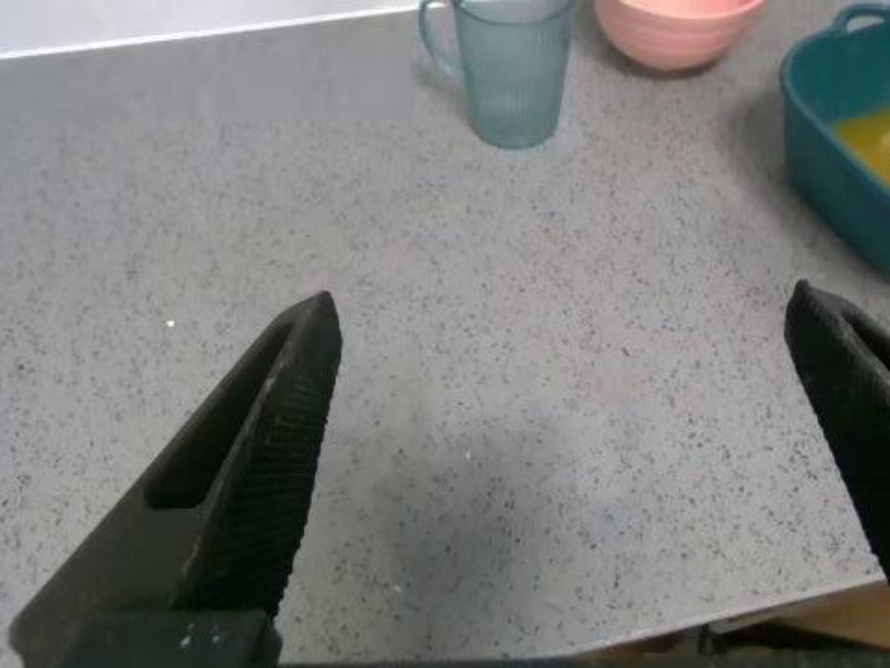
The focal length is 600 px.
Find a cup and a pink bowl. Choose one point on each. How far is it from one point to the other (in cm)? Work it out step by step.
Cup: at (512, 30), depth ≈ 37.8 cm
Pink bowl: at (675, 38), depth ≈ 45.4 cm
Offset across the image ≈ 12.8 cm
Depth offset = 45.4 − 37.8 = 7.6 cm
Distance = √(offset across the image² + depth offset²) = √(12.8² + 7.6²) = 14.9 cm
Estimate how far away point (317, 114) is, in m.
0.49
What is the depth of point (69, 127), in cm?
48.7
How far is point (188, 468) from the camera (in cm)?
8.1
